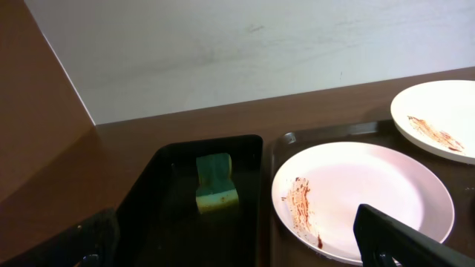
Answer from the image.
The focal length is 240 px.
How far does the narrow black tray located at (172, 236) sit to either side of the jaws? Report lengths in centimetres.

8.2 cm left

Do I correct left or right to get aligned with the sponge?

left

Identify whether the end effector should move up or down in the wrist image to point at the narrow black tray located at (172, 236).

down

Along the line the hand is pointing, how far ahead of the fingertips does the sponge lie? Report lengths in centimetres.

17.6 cm

